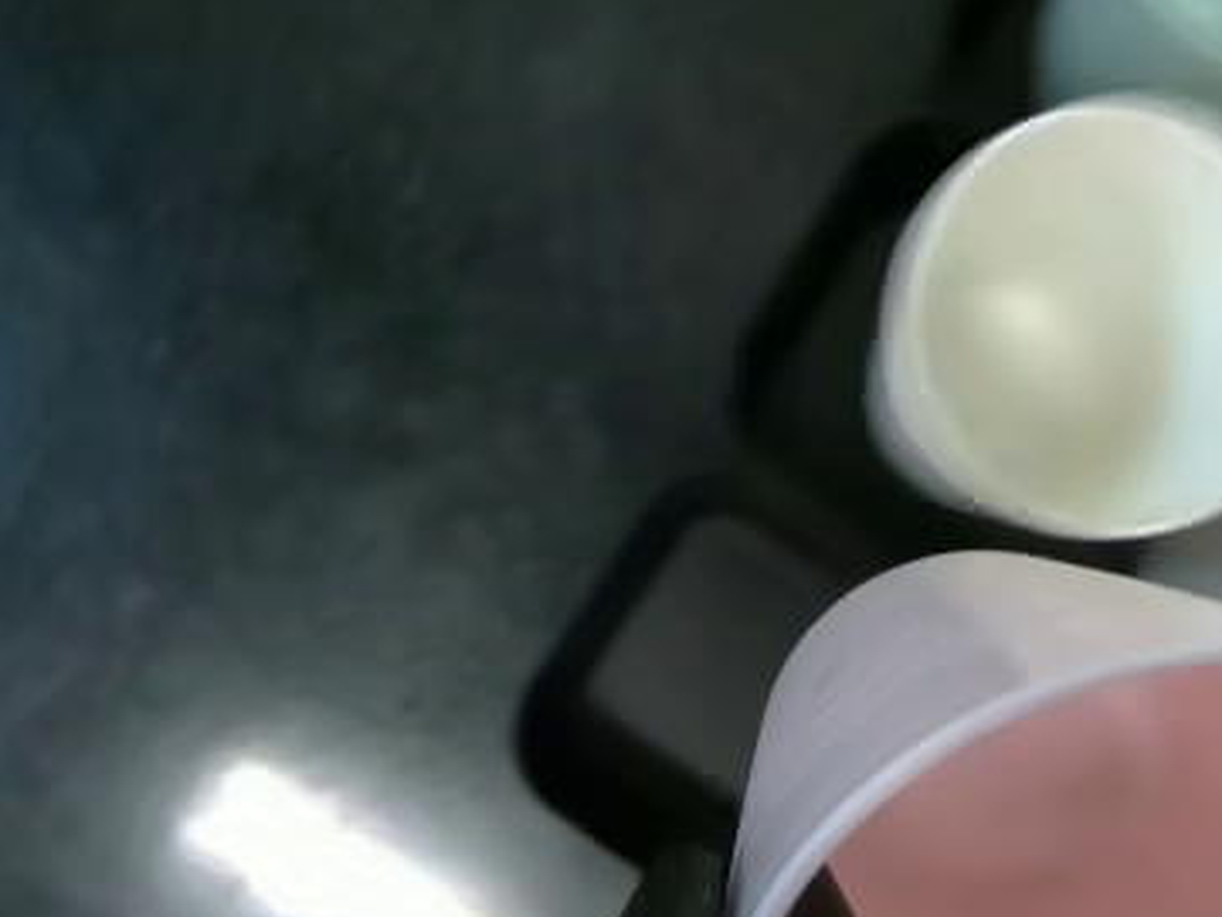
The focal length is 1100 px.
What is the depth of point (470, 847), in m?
0.271
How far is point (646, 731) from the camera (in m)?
0.274
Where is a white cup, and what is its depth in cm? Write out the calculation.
Pixel: (1115, 337)
Edges: (1063, 534), (1170, 106)
Size in pixels = √((1170 - 1063)² + (534 - 106)²) = 441 px
Physical size ≈ 7.5 cm
Distance = focal length · physical size / size in pixels = 1100 · 7.5 / 441 = 18.7 cm
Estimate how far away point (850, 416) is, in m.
0.280
